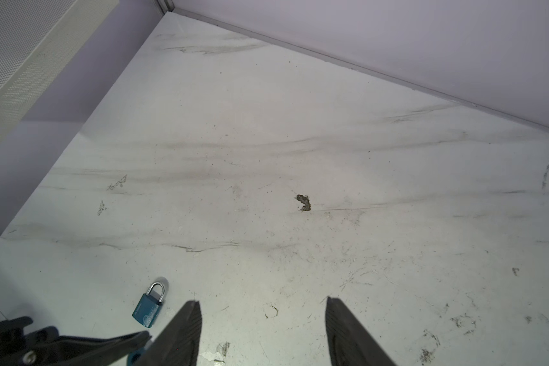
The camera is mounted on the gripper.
How far is the lock laterally from where the fingertips are, in inches? Leave out the unit. Positive means right. -6.9
Does the TCP fall short of the lock after 20 inches along its heading? no
